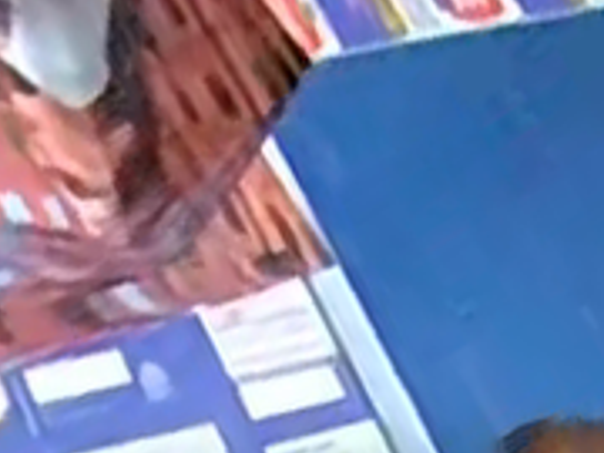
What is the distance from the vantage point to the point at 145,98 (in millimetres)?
497

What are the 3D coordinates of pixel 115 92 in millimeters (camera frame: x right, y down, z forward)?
(-48, -35, 505)

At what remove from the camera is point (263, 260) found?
0.505 metres

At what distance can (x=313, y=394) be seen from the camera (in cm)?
48.6

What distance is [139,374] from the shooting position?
18.90 inches

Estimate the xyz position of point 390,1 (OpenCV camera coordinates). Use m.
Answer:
(0.025, -0.065, 0.580)

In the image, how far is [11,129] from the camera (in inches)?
18.82

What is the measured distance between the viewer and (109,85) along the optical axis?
0.509 m

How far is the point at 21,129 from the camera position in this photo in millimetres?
482

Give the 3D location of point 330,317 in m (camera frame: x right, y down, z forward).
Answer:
(0.007, 0.023, 0.502)

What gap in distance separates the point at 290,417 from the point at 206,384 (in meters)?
0.022

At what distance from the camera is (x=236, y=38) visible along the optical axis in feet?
1.598

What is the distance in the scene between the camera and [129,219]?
1.577ft

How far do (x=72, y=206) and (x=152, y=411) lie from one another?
5.3 centimetres
